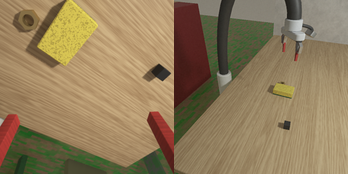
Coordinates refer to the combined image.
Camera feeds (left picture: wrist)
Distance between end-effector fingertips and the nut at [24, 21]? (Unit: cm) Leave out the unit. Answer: 24.7
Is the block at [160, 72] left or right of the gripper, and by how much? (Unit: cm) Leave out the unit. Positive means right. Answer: 18.3
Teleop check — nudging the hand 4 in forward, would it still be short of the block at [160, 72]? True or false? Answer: True.
